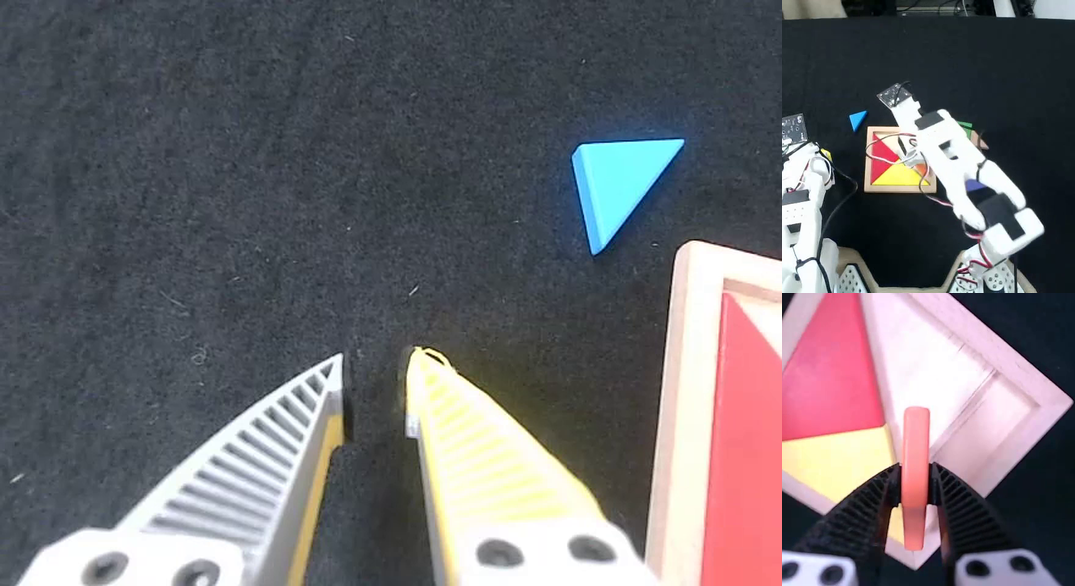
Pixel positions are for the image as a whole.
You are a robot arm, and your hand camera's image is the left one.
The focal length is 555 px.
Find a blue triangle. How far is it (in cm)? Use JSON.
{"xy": [621, 182], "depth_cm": 16.4}
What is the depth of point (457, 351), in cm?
15.8
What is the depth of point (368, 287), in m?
0.163
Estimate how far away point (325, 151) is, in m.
0.175
